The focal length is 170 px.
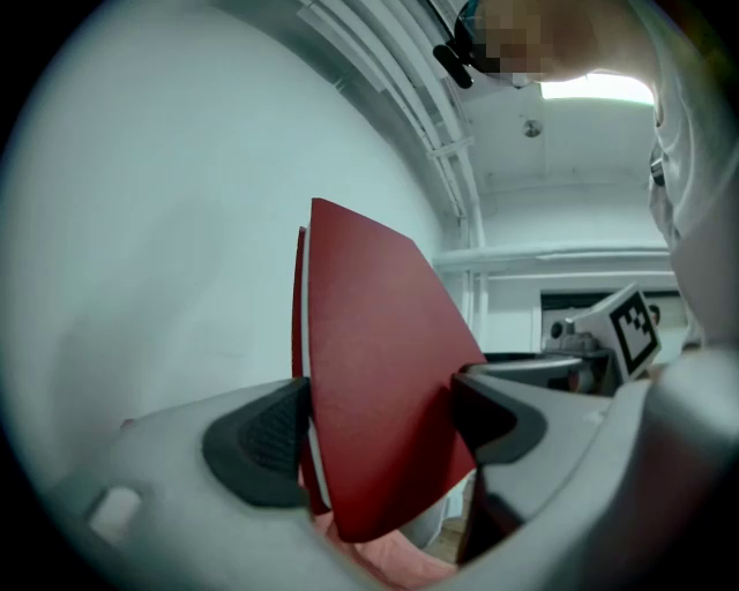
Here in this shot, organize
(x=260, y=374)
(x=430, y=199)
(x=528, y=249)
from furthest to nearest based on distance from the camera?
(x=430, y=199) → (x=528, y=249) → (x=260, y=374)

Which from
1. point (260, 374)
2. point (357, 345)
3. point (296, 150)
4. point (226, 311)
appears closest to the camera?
point (357, 345)

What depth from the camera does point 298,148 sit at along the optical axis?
2.128 ft

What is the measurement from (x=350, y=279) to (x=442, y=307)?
0.08 m

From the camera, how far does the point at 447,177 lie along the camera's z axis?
154.0 centimetres

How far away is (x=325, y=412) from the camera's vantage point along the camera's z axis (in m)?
0.06

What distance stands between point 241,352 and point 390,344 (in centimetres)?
64.3

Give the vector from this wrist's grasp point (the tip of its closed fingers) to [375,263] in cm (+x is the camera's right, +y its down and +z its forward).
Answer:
(-0.9, -7.6, 2.2)

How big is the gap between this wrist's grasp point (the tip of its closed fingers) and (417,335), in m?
0.03

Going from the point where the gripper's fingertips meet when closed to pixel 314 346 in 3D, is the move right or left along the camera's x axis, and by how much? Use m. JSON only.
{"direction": "left", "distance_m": 0.038}

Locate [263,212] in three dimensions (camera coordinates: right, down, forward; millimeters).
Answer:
(-438, -311, 564)

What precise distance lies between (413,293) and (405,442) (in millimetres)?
97

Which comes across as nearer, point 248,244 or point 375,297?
point 375,297

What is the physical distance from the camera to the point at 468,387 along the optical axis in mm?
74

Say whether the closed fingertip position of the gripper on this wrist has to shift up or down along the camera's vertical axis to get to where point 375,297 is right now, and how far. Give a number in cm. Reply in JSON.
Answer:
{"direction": "up", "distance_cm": 5.1}

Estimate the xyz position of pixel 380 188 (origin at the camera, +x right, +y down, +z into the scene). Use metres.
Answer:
(0.019, -0.769, 1.158)

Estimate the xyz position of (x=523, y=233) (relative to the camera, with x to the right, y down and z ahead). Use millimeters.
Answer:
(1732, -715, 1652)

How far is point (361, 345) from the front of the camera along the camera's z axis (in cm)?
9.1

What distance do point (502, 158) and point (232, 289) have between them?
294.6cm

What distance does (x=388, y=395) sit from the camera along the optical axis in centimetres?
7.9

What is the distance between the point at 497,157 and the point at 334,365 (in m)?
2.83

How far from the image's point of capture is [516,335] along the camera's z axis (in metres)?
1.64

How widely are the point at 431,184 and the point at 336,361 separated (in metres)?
2.58

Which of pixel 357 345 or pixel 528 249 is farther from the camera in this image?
pixel 528 249

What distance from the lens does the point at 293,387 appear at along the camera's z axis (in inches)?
2.51

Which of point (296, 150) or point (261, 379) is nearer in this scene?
point (261, 379)

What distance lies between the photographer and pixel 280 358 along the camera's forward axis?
604 mm
